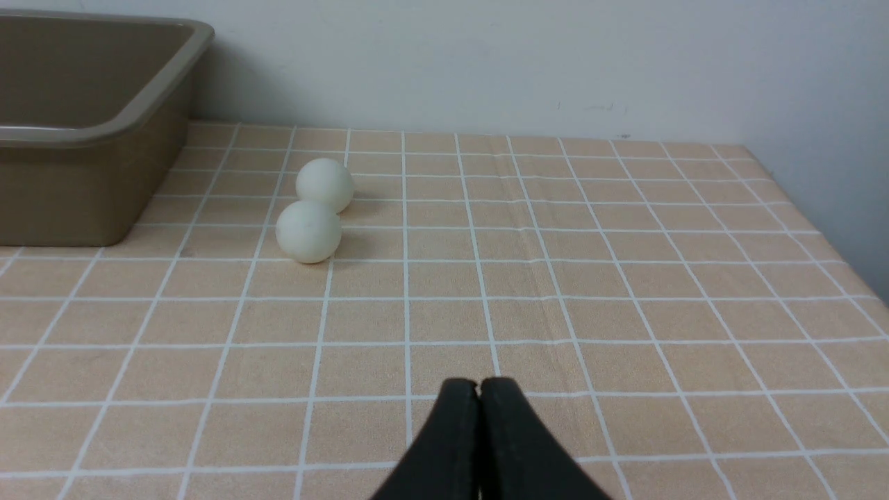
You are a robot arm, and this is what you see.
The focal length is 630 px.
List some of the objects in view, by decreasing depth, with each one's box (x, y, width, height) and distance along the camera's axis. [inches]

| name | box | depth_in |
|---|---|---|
| brown bin | [0, 10, 213, 236] | 20.7 |
| white ball | [295, 158, 59, 55] | 16.8 |
| white ball | [276, 200, 66, 64] | 15.0 |

